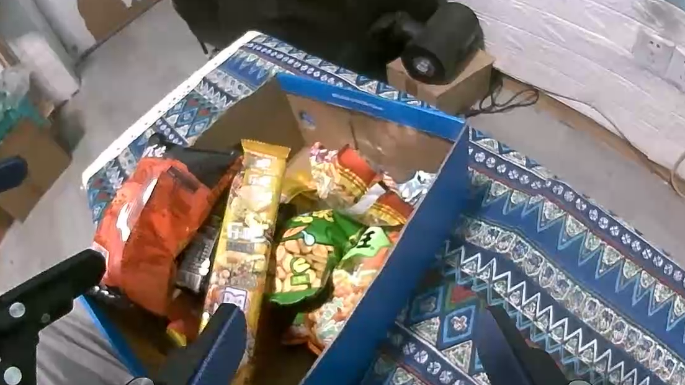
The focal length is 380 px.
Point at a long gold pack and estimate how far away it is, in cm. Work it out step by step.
Location: (247, 235)
Opposite edges: (211, 265), (267, 274)
Span in the image = √((267 − 211)² + (274 − 265)²) = 57 px
True span ≈ 4.1 cm
Depth = focal length × true span / span in the image = 380 × 4.1 / 57 = 27.3 cm
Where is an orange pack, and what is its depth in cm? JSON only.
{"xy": [147, 223], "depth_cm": 25.5}
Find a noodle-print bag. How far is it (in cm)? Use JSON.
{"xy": [352, 173], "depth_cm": 27.5}
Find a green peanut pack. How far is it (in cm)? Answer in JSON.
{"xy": [309, 260], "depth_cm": 28.0}
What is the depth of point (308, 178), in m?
0.432
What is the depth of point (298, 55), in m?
0.538
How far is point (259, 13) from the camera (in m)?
0.628
